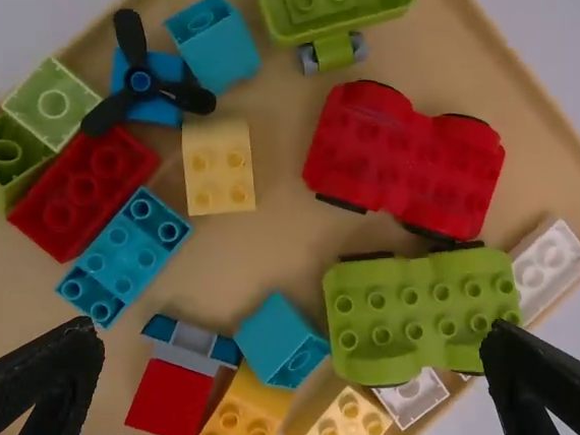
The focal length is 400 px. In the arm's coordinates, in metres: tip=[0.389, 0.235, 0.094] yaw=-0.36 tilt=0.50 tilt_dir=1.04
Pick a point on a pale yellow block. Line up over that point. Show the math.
Pale yellow block: at (220, 167)
Where the gripper would land: (270, 268)
Error right in the picture: about -0.025 m
Error up in the picture: about 0.052 m
Picture right, in the arm's axes = (cos(yaw), sin(yaw)) = (cos(-0.36), sin(-0.36)) = (0.936, -0.352)
Picture up, in the arm's axes = (-sin(yaw), cos(yaw)) = (0.352, 0.936)
Move = error right * picture right + error up * picture up = -0.025 * (0.936, -0.352) + 0.052 * (0.352, 0.936) = (-0.005, 0.057) m
Goal = tip + move = (0.389, 0.235) + (-0.005, 0.057) = (0.384, 0.292) m
Distance to move = sqrt((-0.005)^2 + 0.057^2) = 0.057 m
Lined up to begin with (within 0.02 m)? 0.057 >= 0.02, so no
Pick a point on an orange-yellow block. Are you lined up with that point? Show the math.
Orange-yellow block: at (250, 405)
Where the gripper would land: (270, 268)
Error right in the picture: about -0.011 m
Error up in the picture: about -0.064 m
Picture right, in the arm's axes = (cos(yaw), sin(yaw)) = (cos(-0.36), sin(-0.36)) = (0.936, -0.352)
Picture up, in the arm's axes = (-sin(yaw), cos(yaw)) = (0.352, 0.936)
Move = error right * picture right + error up * picture up = -0.011 * (0.936, -0.352) + (-0.064) * (0.352, 0.936) = (-0.033, -0.056) m
Goal = tip + move = (0.389, 0.235) + (-0.033, -0.056) = (0.356, 0.179) m
Distance to move = sqrt((-0.033)^2 + (-0.056)^2) = 0.065 m
Lined up (within 0.02 m)? 0.065 >= 0.02, so no
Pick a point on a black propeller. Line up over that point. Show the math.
Black propeller: at (142, 91)
Where the gripper would land: (270, 268)
Error right in the picture: about -0.058 m
Error up in the picture: about 0.085 m
Picture right, in the arm's axes = (cos(yaw), sin(yaw)) = (cos(-0.36), sin(-0.36)) = (0.936, -0.352)
Picture up, in the arm's axes = (-sin(yaw), cos(yaw)) = (0.352, 0.936)
Move = error right * picture right + error up * picture up = -0.058 * (0.936, -0.352) + 0.085 * (0.352, 0.936) = (-0.024, 0.100) m
Goal = tip + move = (0.389, 0.235) + (-0.024, 0.100) = (0.365, 0.335) m
Distance to move = sqrt((-0.024)^2 + 0.100^2) = 0.103 m
Lined up to begin with (within 0.02 m)? 0.103 >= 0.02, so no
